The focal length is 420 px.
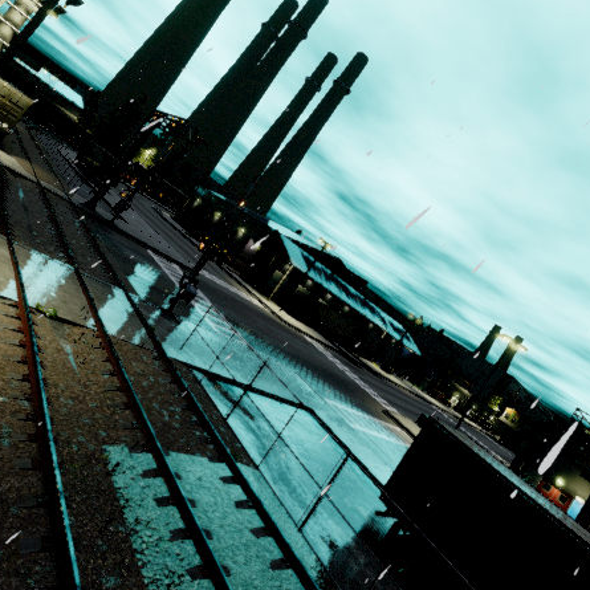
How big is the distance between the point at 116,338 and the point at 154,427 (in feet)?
14.8

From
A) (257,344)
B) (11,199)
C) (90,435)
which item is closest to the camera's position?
(90,435)

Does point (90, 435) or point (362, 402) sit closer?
point (90, 435)

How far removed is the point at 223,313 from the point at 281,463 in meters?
16.8

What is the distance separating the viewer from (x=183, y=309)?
23.8 metres

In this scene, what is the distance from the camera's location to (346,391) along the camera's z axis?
31.7 metres

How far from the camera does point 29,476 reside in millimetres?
7071

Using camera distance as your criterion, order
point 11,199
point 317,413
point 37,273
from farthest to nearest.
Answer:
point 11,199, point 317,413, point 37,273

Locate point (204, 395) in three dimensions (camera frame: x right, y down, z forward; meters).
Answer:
(-2.77, 3.17, 14.28)

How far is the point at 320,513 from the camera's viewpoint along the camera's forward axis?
12.7 m

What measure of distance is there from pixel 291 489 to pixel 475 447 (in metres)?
5.65

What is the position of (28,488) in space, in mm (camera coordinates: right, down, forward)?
(-3786, 2763, 6865)

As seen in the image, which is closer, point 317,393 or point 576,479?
point 317,393

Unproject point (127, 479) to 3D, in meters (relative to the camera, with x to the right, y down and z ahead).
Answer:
(-2.98, 3.34, 8.47)

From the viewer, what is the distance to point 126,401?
10769 millimetres

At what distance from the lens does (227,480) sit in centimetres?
1022

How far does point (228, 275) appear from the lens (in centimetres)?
5440

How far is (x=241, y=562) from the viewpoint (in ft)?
26.6

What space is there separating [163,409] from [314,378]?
1814cm

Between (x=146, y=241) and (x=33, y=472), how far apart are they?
30.2m

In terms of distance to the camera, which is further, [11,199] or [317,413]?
[11,199]

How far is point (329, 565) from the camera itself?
9.95 meters

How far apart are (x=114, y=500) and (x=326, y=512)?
7.15 m
